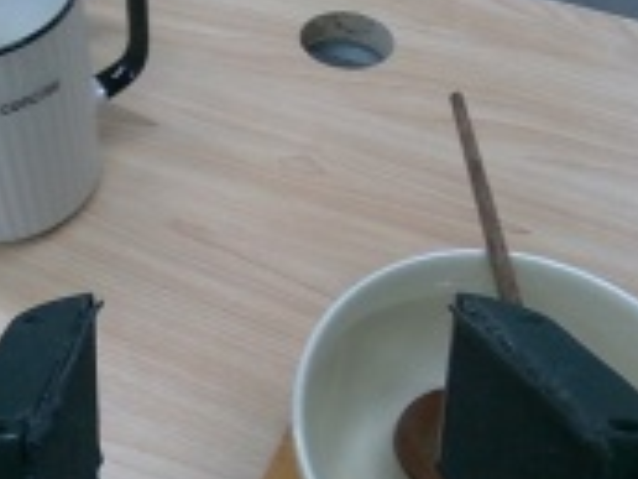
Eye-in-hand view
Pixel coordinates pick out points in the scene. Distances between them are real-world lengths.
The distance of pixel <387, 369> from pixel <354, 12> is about 253 millimetres.
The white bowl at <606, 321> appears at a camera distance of 256 millimetres.
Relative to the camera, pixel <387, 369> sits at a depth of 266 millimetres.
